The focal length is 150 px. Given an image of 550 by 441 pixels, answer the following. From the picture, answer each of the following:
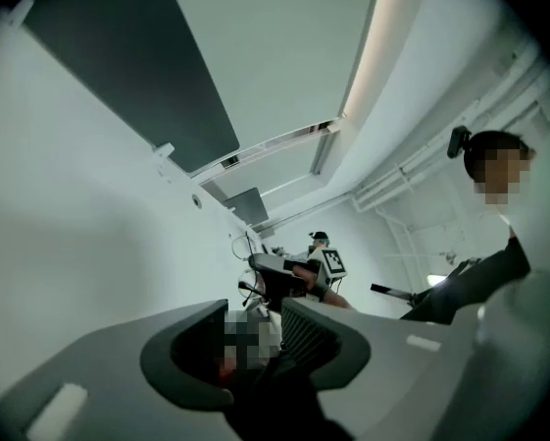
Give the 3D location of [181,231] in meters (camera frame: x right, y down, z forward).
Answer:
(-0.266, 0.029, 0.376)

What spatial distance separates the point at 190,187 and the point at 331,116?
0.940m

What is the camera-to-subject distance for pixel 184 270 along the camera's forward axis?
317mm

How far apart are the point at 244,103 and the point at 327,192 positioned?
1.743m

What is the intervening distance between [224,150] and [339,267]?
528 millimetres

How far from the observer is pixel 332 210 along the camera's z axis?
296.2 centimetres

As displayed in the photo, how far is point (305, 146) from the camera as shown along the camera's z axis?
1.122 m

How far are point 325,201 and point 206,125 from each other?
2753 millimetres

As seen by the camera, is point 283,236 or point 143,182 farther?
point 283,236

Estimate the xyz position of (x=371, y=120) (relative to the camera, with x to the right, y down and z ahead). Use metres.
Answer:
(0.599, -0.618, 0.754)

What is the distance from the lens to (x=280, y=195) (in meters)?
1.688

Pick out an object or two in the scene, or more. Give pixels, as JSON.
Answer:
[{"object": "glasses", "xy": [241, 248]}]

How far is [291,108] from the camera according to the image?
679 mm

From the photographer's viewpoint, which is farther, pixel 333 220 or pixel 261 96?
pixel 333 220

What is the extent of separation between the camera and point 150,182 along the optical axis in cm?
30.7

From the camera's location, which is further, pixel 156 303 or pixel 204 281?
pixel 204 281

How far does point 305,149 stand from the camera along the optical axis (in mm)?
1163

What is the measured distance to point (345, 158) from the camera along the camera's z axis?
1.174 m
